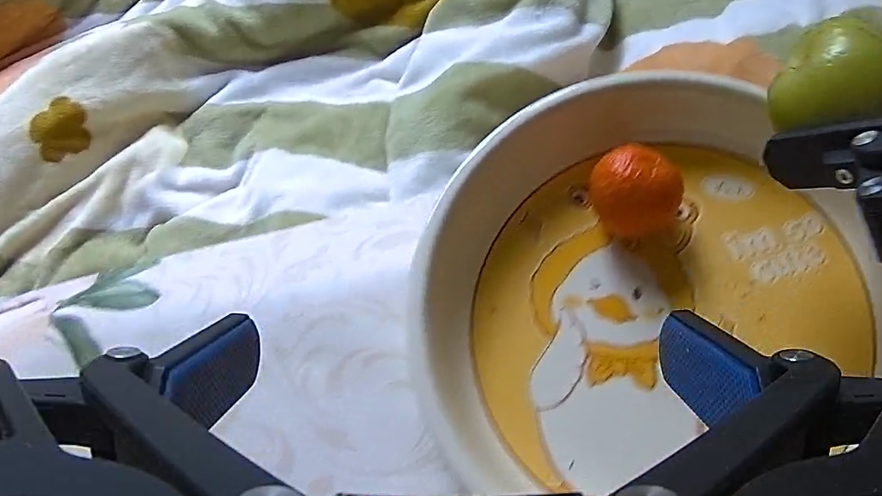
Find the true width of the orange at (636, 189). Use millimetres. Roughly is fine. Around 34 millimeters across.
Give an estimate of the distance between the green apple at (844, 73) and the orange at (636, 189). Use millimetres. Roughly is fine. Estimated: 84 millimeters.
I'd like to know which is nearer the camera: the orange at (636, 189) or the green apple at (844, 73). the green apple
